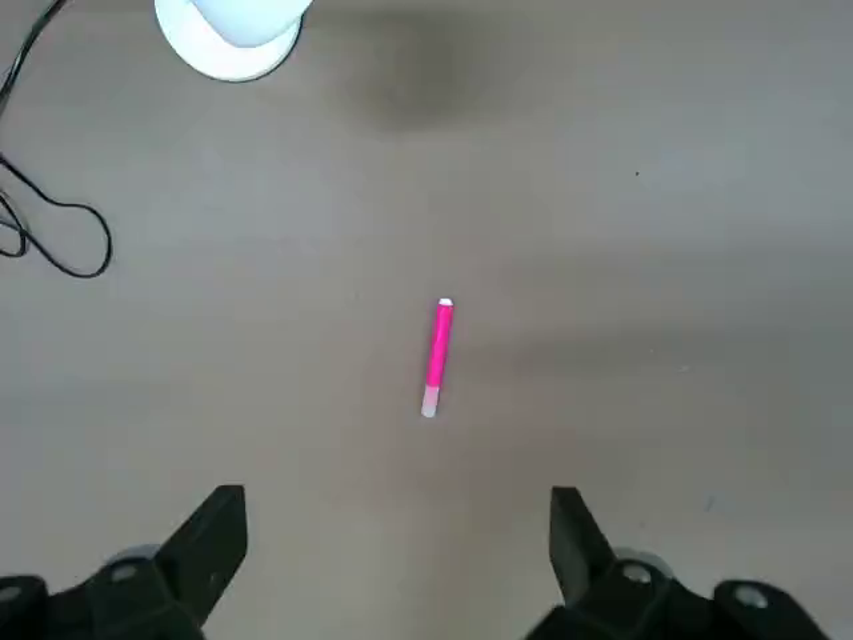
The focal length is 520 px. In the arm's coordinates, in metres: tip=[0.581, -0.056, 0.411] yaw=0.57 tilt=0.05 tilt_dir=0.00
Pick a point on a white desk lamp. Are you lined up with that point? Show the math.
White desk lamp: at (232, 40)
Spot straight below the gripper: (412, 316)
Offset right in the picture ≈ -0.095 m
Offset up in the picture ≈ 0.187 m
Picture right, in the arm's axes = (cos(yaw), sin(yaw)) = (cos(0.57), sin(0.57)) = (0.842, 0.540)
Picture up, in the arm's axes = (-sin(yaw), cos(yaw)) = (-0.540, 0.842)
Move = offset right × picture right + offset up × picture up = -0.095 × (0.842, 0.540) + 0.187 × (-0.540, 0.842) = (-0.181, 0.106) m
Goal = tip + move = (0.581, -0.056) + (-0.181, 0.106) = (0.400, 0.050) m
Distance to move = √((-0.181)² + 0.106²) = 0.210 m
Lined up (within 0.02 m)? 0.210 ≥ 0.02, so no
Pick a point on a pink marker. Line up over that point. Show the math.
Pink marker: at (445, 306)
Spot straight below the gripper: (412, 316)
Offset right in the picture ≈ 0.036 m
Offset up in the picture ≈ 0.013 m
Picture right, in the arm's axes = (cos(yaw), sin(yaw)) = (cos(0.57), sin(0.57)) = (0.842, 0.540)
Picture up, in the arm's axes = (-sin(yaw), cos(yaw)) = (-0.540, 0.842)
Move = offset right × picture right + offset up × picture up = 0.036 × (0.842, 0.540) + 0.013 × (-0.540, 0.842) = (0.023, 0.030) m
Goal = tip + move = (0.581, -0.056) + (0.023, 0.030) = (0.604, -0.026) m
Distance to move = √(0.023² + 0.030²) = 0.038 m
Lined up before the move (within 0.02 m)? 0.038 ≥ 0.02, so no
